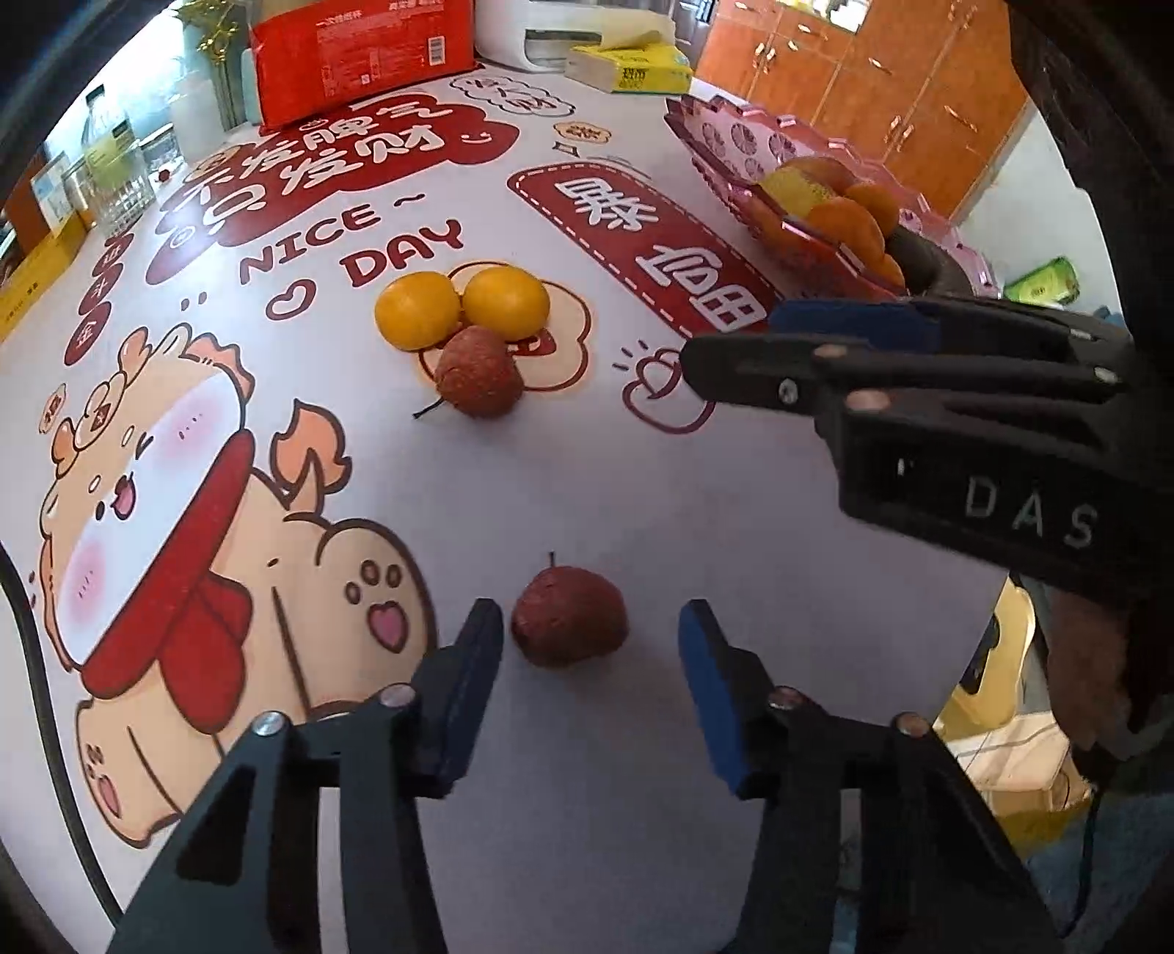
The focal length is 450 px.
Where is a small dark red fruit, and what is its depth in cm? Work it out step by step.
Position in the image: (569, 618)
Opposite edges: (523, 590), (614, 651)
Apparent size = sqrt((614 - 523)^2 + (651 - 590)^2) = 110 px
True size: about 3.1 cm
Distance from the camera = focal length * true size / apparent size = 450 * 3.1 / 110 = 12.7 cm
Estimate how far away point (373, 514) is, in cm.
14.5
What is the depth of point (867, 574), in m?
0.165
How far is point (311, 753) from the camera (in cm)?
6.2
